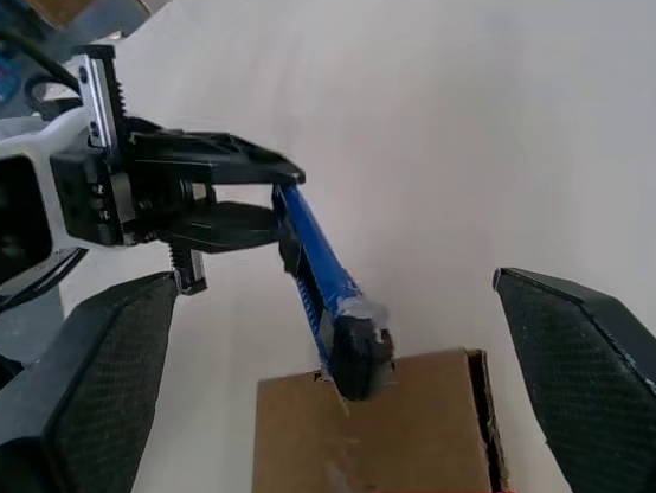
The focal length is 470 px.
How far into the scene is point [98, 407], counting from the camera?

About 2.5 inches from the camera.

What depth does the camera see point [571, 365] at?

Close to 2.9 inches.

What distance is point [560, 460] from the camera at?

Around 3.1 inches.

